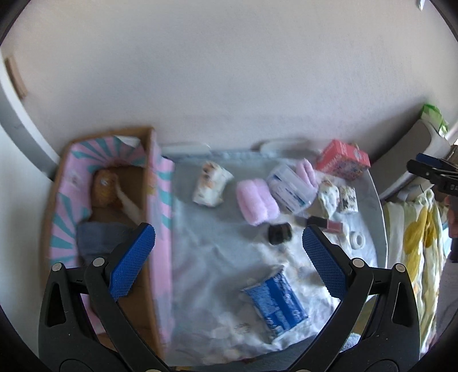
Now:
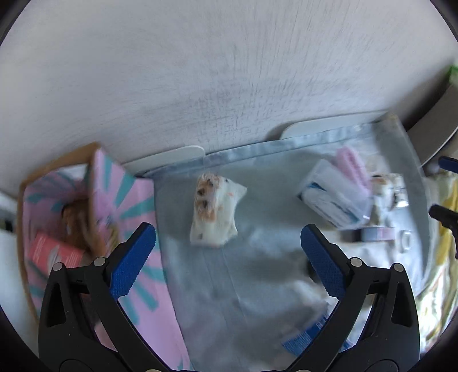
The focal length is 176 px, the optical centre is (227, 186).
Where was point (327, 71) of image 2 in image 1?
[293, 108]
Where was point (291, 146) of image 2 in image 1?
[266, 156]
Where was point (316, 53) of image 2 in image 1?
[285, 98]
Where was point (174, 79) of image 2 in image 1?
[204, 105]
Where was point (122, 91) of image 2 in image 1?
[177, 104]
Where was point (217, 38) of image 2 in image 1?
[229, 88]
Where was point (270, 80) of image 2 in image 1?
[254, 112]
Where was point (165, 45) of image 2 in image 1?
[204, 88]
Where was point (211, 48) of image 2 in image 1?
[226, 93]
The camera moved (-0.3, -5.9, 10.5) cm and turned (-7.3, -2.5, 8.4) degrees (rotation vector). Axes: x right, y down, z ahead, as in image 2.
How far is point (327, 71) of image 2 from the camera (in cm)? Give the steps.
In image 1: (293, 108)
Lens distortion: too large to triangulate
Depth ~ 12.8 cm
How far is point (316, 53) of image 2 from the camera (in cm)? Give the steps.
In image 1: (285, 98)
Lens distortion: too large to triangulate
Depth ~ 10.6 cm
